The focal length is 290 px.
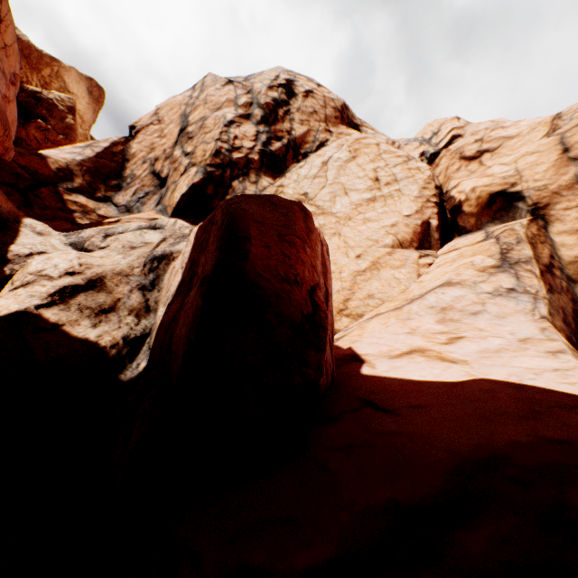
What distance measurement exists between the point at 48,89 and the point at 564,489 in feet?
243

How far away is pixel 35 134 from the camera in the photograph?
37812 millimetres

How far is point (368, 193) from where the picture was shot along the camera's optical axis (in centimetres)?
1722

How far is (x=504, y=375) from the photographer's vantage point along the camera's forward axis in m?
4.46

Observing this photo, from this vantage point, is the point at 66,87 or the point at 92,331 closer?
the point at 92,331

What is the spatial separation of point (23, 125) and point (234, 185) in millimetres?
39344

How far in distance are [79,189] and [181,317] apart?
20.8 metres

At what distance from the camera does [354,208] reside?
16.5 metres

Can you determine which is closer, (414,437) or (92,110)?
(414,437)

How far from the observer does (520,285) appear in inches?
349

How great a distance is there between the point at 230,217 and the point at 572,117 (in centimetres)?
2021

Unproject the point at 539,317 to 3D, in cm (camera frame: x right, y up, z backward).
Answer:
(687, -78, -792)

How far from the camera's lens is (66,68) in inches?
1965

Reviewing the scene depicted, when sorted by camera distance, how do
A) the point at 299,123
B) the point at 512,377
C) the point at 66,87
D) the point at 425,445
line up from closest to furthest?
the point at 425,445, the point at 512,377, the point at 299,123, the point at 66,87

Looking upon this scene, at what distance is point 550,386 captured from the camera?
13.4 ft

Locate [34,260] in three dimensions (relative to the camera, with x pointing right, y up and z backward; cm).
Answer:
(-477, 53, -543)

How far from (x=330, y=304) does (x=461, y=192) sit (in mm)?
14454

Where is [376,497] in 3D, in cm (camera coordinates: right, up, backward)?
(79, -190, -263)

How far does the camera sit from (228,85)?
21344mm

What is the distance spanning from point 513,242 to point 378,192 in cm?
827

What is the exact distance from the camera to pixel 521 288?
8.77 m

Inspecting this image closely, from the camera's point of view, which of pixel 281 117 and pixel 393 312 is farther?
pixel 281 117

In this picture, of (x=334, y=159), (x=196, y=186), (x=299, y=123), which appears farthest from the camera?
(x=299, y=123)
